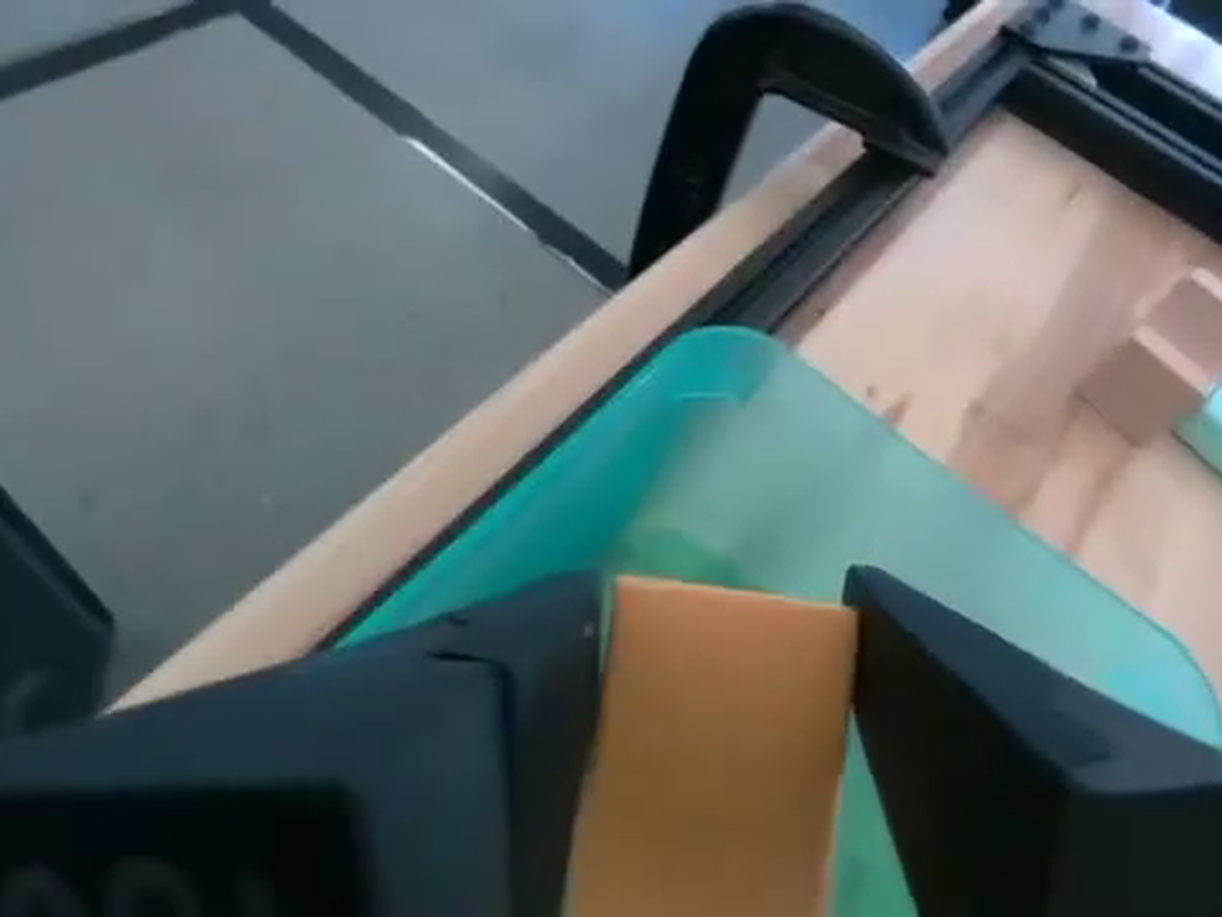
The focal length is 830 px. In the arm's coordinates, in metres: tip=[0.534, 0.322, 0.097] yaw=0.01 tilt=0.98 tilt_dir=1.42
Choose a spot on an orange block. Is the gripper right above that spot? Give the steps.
Orange block: pixel (703, 727)
Going straight down, the gripper lands at: (726, 610)
Gap right in the picture ≈ -0.005 m
Gap up in the picture ≈ -0.018 m
Picture right, in the arm's axes = (cos(yaw), sin(yaw)) = (cos(0.01), sin(0.01)) = (1.000, 0.010)
Picture up, in the arm's axes = (-sin(yaw), cos(yaw)) = (-0.010, 1.000)
Move = gap right · picture right + gap up · picture up = -0.005 · (1.000, 0.010) + (-0.018) · (-0.010, 1.000) = (-0.005, -0.018) m
New position = tip + move = (0.534, 0.322) + (-0.005, -0.018) = (0.529, 0.304) m
Length of the move = √((-0.005)² + (-0.018)²) = 0.019 m
Lined up (within 0.02 m)? 0.019 < 0.02, so yes
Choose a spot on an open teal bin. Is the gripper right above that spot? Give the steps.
Open teal bin: pixel (945, 551)
Going straight down, the gripper lands at: (726, 610)
Gap right in the picture ≈ 0.061 m
Gap up in the picture ≈ 0.037 m
Picture right, in the arm's axes = (cos(yaw), sin(yaw)) = (cos(0.01), sin(0.01)) = (1.000, 0.010)
Picture up, in the arm's axes = (-sin(yaw), cos(yaw)) = (-0.010, 1.000)
Move = gap right · picture right + gap up · picture up = 0.061 · (1.000, 0.010) + 0.037 · (-0.010, 1.000) = (0.061, 0.038) m
New position = tip + move = (0.534, 0.322) + (0.061, 0.038) = (0.595, 0.360) m
Length of the move = √(0.061² + 0.038²) = 0.072 m
Lined up (within 0.02 m)? 0.072 ≥ 0.02, so no
